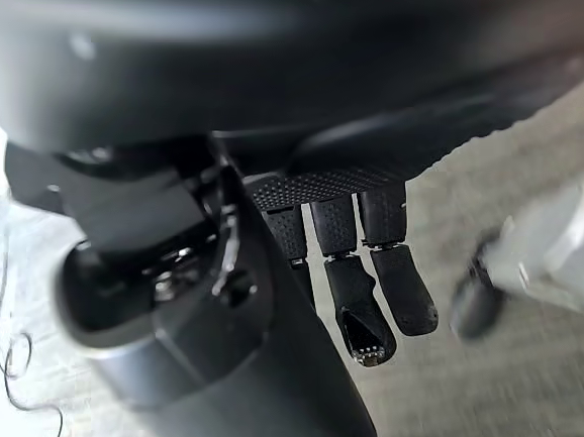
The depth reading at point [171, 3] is 4 centimetres.
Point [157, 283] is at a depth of 5 centimetres.
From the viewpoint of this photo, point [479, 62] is 6 centimetres away.
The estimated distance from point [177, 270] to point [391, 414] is 67 centimetres.
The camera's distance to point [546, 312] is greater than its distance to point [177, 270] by 47 centimetres.
